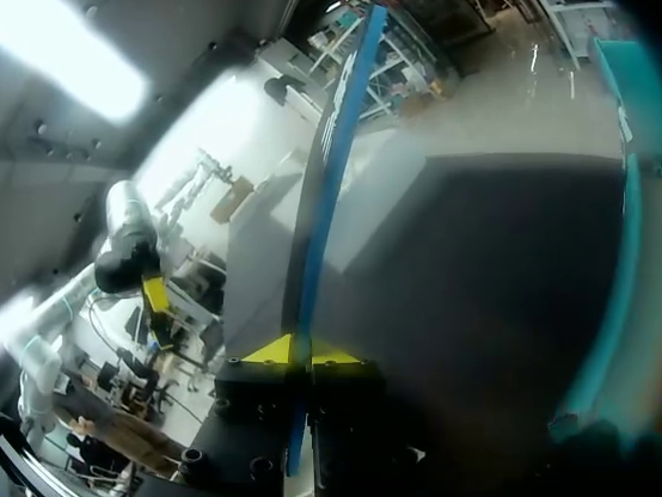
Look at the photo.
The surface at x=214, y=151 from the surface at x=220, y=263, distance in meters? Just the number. 2.1
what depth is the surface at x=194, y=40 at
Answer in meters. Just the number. 2.7
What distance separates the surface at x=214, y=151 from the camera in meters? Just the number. 3.9
